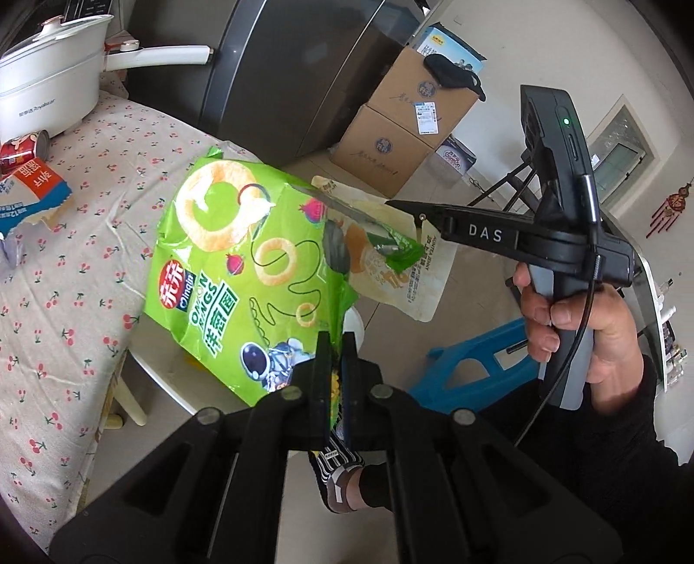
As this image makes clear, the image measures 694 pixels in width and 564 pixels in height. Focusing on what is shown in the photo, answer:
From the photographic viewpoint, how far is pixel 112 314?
15.7cm

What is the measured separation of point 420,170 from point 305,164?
2.996 ft

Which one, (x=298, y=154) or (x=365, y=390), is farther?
(x=298, y=154)

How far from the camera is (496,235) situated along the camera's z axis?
0.374 feet

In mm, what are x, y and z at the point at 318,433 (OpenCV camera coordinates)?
(-5, 47, 68)

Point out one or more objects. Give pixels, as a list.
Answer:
- green bag [243,260]

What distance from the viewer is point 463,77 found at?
26.80 inches

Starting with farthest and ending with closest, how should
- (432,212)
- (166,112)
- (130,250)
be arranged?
(166,112) → (130,250) → (432,212)

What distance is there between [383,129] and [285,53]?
0.588 meters

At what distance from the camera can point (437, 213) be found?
16.2 centimetres

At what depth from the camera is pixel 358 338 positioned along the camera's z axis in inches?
12.67

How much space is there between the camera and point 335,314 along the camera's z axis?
11.9 cm

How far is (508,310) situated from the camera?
3.721ft

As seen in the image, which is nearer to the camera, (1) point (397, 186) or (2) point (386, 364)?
(2) point (386, 364)

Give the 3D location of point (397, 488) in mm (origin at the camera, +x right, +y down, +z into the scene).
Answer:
(14, 50, 46)

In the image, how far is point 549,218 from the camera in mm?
99

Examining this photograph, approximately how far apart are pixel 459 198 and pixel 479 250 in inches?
21.21

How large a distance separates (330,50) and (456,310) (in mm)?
932
